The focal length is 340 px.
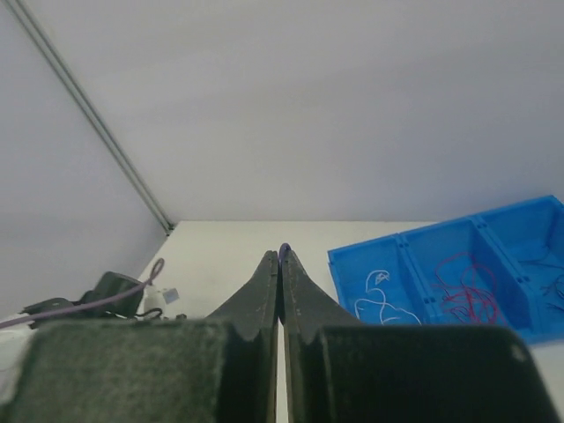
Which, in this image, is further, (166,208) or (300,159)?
(166,208)

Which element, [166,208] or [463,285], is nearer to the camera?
[463,285]

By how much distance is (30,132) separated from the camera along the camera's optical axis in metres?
0.822

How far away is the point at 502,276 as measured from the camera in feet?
1.978

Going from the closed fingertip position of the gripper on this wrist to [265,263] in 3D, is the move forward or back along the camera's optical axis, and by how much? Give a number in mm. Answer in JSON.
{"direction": "back", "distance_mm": 23}

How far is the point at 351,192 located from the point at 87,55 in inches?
29.00

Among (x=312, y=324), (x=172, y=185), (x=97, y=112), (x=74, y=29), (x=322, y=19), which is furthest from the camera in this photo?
(x=172, y=185)

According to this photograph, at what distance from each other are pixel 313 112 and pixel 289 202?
0.289 m

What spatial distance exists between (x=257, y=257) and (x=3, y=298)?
1.953ft

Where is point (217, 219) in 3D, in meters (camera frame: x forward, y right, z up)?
(1.129, -0.217, -0.012)

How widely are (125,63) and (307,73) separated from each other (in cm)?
45.3

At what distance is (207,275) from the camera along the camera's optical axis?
0.947 m

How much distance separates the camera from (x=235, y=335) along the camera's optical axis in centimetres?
4.0

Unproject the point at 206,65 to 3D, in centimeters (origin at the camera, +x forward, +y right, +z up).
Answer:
(75.6, -16.9, 33.3)

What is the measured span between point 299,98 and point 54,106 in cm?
63.4

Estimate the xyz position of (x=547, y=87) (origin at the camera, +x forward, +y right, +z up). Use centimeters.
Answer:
(58.0, 45.1, 21.9)

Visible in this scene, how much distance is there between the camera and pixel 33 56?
0.826 meters

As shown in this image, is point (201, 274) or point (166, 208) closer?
point (201, 274)

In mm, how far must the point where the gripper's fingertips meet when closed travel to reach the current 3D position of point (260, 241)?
842

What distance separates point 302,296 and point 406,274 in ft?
2.069

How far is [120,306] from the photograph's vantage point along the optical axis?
553 mm

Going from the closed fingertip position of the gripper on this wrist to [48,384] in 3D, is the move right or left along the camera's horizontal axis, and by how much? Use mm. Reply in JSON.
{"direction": "left", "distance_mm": 19}

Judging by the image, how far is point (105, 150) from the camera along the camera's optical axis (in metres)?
1.009

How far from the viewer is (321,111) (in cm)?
74.6

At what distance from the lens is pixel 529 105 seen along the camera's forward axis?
0.608 meters

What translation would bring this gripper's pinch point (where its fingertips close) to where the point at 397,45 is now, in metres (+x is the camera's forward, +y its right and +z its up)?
(0.460, 0.206, 0.323)

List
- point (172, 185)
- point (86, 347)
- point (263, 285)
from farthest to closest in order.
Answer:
point (172, 185) > point (263, 285) > point (86, 347)
